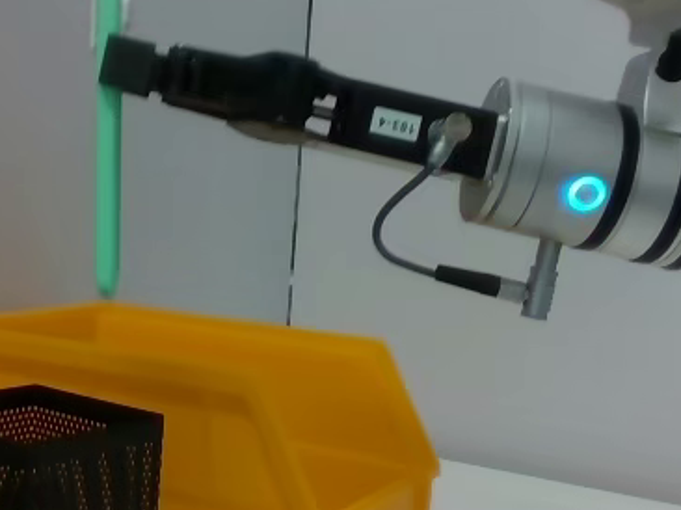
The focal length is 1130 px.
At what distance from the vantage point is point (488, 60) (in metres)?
0.85

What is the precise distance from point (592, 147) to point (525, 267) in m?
0.37

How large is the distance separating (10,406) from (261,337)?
18.8cm

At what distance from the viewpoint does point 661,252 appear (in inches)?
19.66

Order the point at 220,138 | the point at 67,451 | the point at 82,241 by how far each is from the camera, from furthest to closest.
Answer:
1. the point at 220,138
2. the point at 82,241
3. the point at 67,451

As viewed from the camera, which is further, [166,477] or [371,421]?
[371,421]

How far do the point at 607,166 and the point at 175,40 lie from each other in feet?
1.16

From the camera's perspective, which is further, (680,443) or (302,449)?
(680,443)

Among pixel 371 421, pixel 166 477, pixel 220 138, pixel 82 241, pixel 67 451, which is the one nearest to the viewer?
pixel 67 451

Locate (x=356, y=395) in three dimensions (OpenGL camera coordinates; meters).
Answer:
(0.008, -0.072, -0.584)

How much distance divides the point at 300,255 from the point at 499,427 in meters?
0.20

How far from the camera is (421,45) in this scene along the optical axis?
869mm

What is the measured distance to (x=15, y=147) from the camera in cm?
61.0

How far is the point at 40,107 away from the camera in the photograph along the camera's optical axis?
0.62 metres

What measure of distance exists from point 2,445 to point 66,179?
1.008 feet

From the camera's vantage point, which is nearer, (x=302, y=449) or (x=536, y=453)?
(x=302, y=449)

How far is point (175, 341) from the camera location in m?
0.63

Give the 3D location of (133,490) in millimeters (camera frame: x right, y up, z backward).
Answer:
(-75, -86, -408)

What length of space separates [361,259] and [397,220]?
42mm

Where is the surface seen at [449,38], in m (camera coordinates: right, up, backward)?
(0.081, 0.163, -0.861)

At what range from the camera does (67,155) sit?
650 mm

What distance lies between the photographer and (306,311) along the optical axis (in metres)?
0.91

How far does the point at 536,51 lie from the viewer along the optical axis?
2.752 ft
